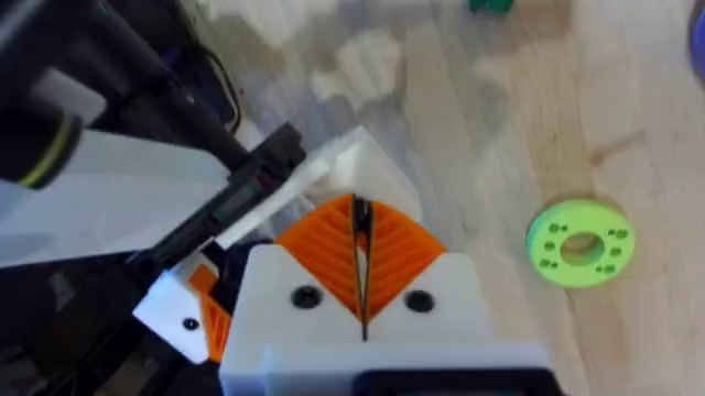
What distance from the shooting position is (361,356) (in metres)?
0.108

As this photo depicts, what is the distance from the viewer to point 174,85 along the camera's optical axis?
197 mm

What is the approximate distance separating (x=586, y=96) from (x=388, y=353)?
1.031 ft

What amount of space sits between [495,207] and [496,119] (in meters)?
0.085

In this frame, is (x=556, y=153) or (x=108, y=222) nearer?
(x=108, y=222)

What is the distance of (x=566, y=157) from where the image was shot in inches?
14.02

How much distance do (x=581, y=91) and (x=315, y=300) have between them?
0.301m

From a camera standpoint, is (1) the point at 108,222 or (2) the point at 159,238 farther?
(2) the point at 159,238

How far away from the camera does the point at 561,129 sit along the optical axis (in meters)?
0.347

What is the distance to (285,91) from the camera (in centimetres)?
36.7

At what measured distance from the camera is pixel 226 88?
372mm

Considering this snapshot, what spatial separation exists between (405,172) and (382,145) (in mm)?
34

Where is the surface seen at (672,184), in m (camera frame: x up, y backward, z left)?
(0.007, -0.353, -0.277)

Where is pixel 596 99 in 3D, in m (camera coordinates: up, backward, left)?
(0.077, -0.334, -0.199)

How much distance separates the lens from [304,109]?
1.217ft

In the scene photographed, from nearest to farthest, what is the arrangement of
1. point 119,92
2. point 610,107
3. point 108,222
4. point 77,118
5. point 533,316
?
1. point 77,118
2. point 108,222
3. point 119,92
4. point 610,107
5. point 533,316

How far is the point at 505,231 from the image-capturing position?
1.287 feet

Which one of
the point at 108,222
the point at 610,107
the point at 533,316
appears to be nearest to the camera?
the point at 108,222

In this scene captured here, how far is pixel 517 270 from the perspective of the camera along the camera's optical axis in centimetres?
40.8

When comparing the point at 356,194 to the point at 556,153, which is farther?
the point at 556,153

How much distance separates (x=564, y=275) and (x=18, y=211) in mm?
403

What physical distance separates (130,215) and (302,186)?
7.0cm

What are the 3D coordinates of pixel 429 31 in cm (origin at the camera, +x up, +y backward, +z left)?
(13.2, -33.0, -5.9)
